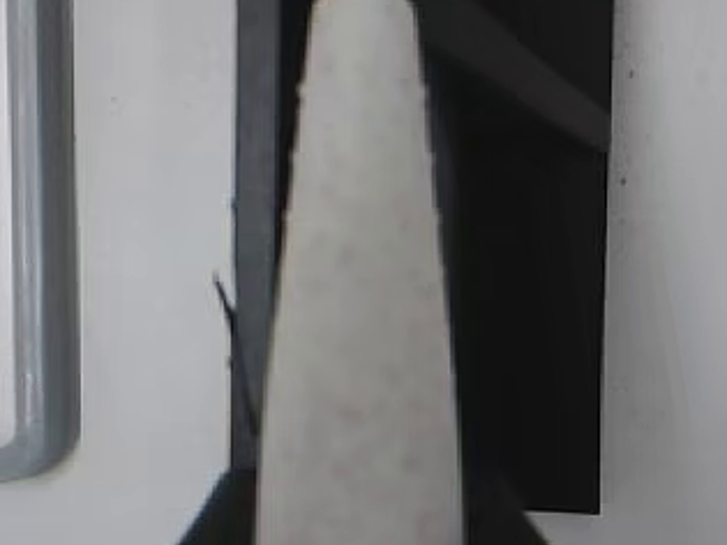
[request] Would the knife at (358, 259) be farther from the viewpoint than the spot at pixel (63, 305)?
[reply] No.
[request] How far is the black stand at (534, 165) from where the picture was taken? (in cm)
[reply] 23.0 cm.
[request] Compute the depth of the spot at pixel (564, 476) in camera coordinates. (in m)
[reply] 0.238 m.
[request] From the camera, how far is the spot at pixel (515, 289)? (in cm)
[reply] 23.7 cm.
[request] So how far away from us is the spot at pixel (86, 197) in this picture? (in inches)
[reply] 9.9 in.
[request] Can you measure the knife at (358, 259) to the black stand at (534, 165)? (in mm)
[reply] 139 mm.
